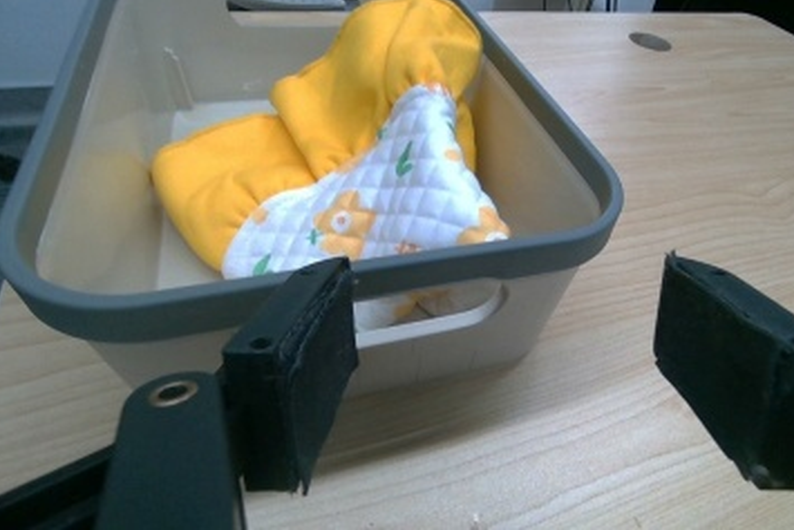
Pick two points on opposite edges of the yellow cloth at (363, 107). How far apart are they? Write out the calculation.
Real size ≈ 17.1 cm
Endpoints: (158, 189), (478, 63)
Size in pixels = √((478 − 158)² + (189 − 63)²) = 344 px
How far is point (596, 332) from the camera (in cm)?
24.7
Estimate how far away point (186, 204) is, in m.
0.224
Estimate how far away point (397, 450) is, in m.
0.192
